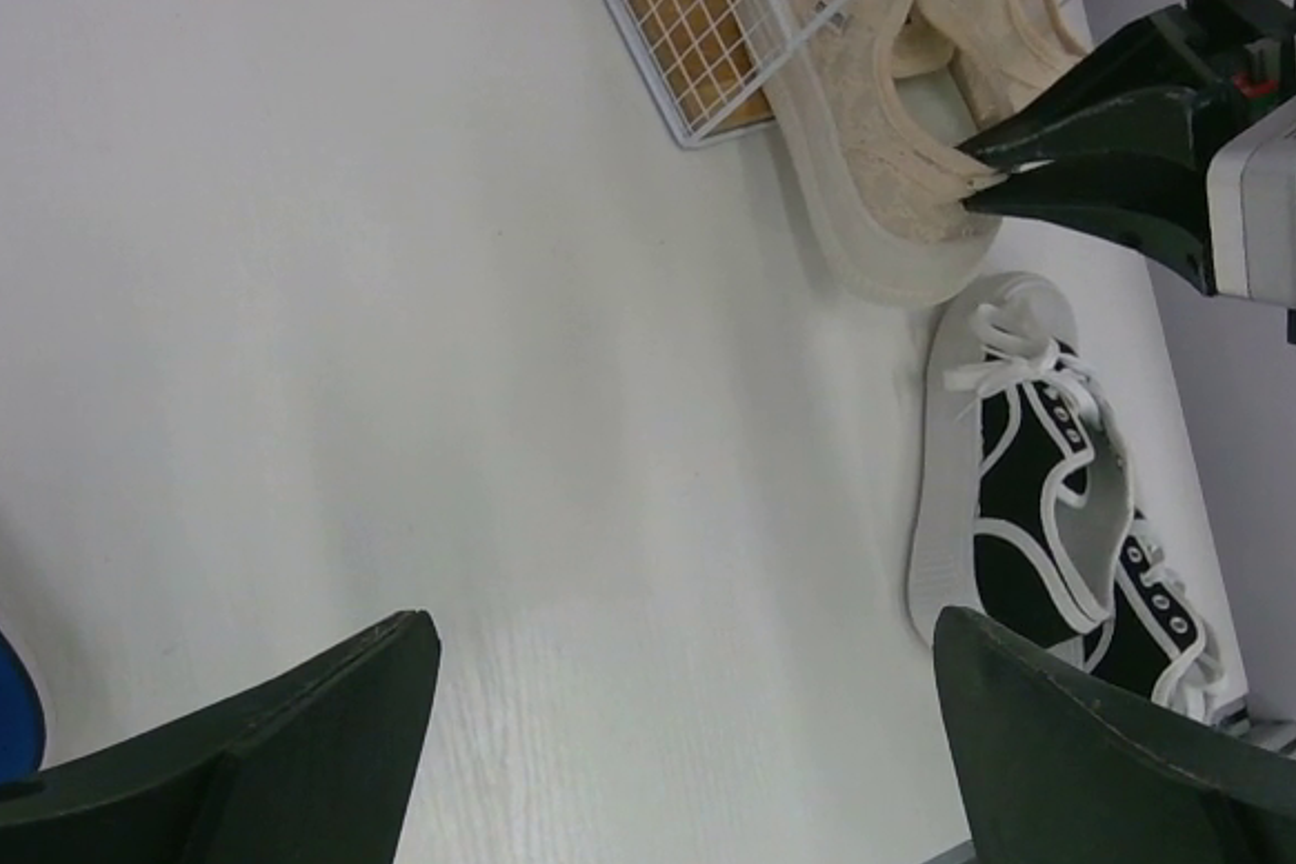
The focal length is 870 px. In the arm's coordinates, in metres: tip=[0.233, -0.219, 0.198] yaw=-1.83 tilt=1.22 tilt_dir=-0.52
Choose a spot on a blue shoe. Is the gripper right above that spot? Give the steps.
Blue shoe: pixel (1, 729)
Going straight down, the gripper lands at: (374, 694)
Offset right in the image ≈ -0.098 m
Offset up in the image ≈ -0.016 m
Image right, in the arm's axes = (cos(yaw), sin(yaw)) = (cos(-1.83), sin(-1.83)) = (-0.256, -0.967)
Image up, in the arm's axes = (-sin(yaw), cos(yaw)) = (0.967, -0.256)
Move = offset right · image right + offset up · image up = -0.098 · (-0.256, -0.967) + (-0.016) · (0.967, -0.256) = (0.010, 0.099) m
Goal = tip + move = (0.233, -0.219) + (0.010, 0.099) = (0.243, -0.120) m
Distance to move = √(0.010² + 0.099²) = 0.100 m
Lined up (within 0.02 m)? 0.100 ≥ 0.02, so no
